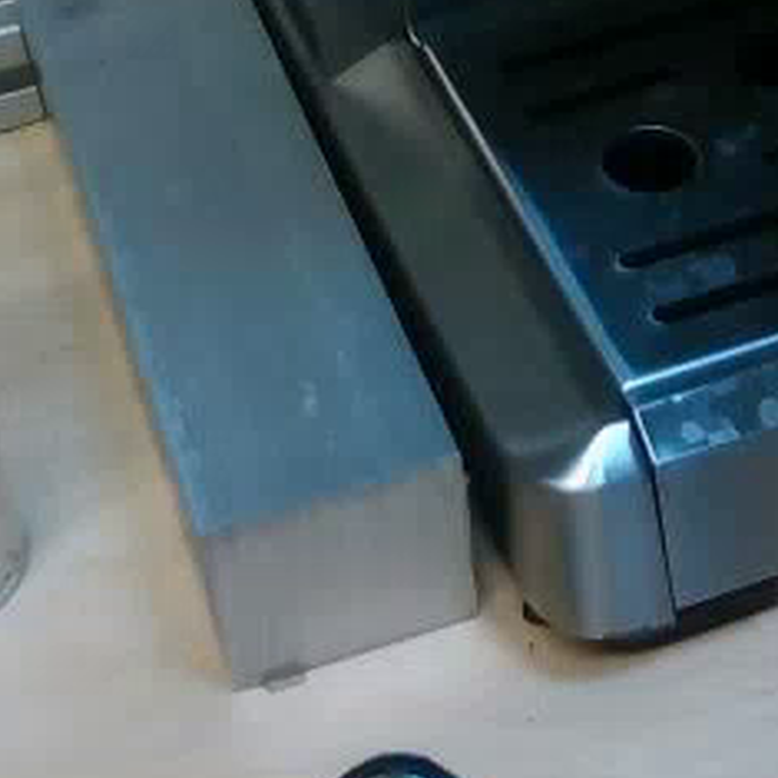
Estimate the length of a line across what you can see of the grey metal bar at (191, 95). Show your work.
Actual size ≈ 5.0 cm
Opposite edges: (61, 138), (281, 67)
Size in pixels = √((281 - 61)² + (138 - 67)²) = 231 px
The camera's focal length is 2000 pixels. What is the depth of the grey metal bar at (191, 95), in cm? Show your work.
Depth = focal length × actual size / size in pixels = 2000 × 5.0 / 231 = 43.3 cm
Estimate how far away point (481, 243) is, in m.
0.393
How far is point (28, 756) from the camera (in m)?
0.390
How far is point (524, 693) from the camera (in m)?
0.387
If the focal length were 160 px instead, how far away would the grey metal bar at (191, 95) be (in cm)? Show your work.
Depth = focal length × actual size / size in pixels = 160 × 5.0 / 231 = 3.5 cm
